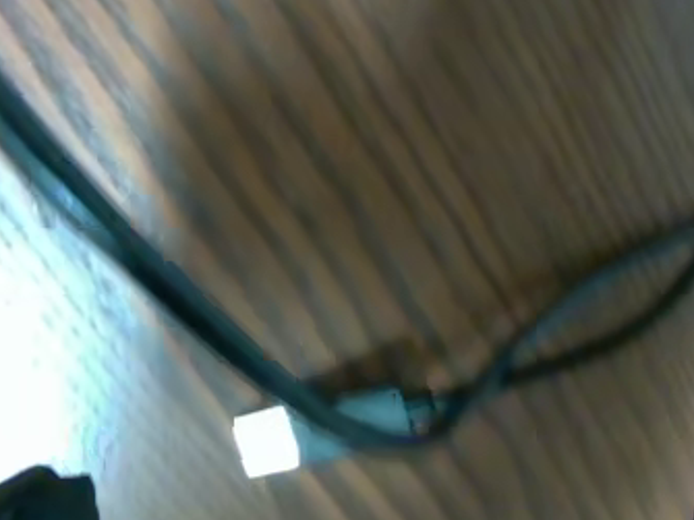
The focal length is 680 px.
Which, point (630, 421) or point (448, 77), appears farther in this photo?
point (630, 421)

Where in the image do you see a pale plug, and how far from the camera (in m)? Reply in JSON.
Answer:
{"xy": [268, 440], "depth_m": 0.161}

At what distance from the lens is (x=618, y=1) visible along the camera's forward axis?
15.5 centimetres

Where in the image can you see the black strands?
(427, 405)

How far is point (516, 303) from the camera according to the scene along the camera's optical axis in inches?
6.59

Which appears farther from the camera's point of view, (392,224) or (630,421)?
(630,421)

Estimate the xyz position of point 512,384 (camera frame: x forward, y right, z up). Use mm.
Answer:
(172, 43, -32)

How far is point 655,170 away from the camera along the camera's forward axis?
6.58 inches

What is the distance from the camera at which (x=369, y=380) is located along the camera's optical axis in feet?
0.54

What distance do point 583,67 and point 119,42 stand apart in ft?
0.34

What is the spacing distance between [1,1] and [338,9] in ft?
0.21

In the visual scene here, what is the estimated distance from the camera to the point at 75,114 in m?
0.14

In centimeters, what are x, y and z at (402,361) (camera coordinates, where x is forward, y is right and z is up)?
(16.4, 1.4, -2.5)

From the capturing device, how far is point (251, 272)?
15.2 cm

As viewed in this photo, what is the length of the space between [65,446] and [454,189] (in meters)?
0.10

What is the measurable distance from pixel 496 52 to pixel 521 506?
0.395 feet

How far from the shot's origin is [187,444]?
0.16 metres

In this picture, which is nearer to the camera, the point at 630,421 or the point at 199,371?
the point at 199,371

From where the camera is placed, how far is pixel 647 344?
179 millimetres
